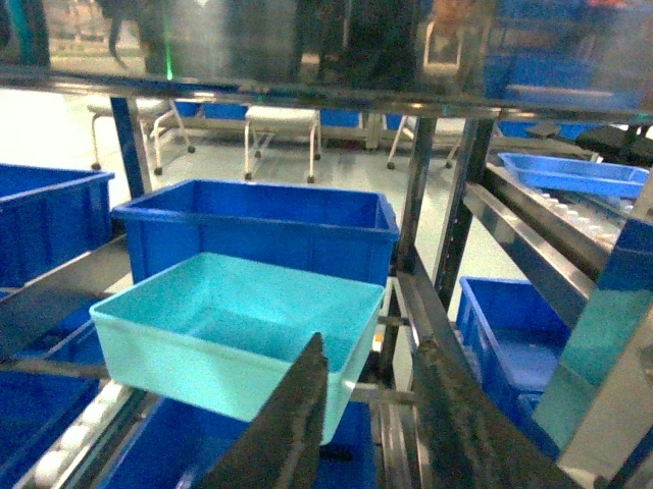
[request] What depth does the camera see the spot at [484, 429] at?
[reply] 2.7 in
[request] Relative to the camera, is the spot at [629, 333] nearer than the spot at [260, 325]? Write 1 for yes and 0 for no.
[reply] 1
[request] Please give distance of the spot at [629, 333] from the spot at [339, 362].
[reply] 17.6 in
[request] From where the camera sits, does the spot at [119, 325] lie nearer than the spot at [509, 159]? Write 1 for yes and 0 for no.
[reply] 1
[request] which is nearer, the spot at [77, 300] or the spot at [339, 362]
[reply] the spot at [339, 362]
